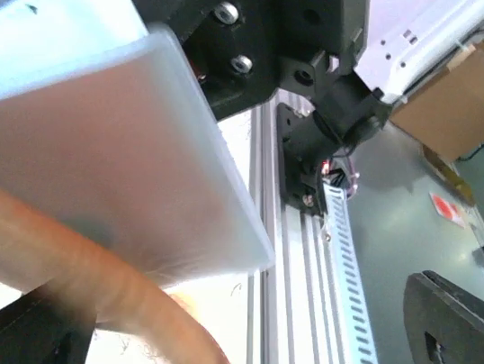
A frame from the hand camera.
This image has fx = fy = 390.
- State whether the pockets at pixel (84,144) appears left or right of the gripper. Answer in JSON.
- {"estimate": "left"}
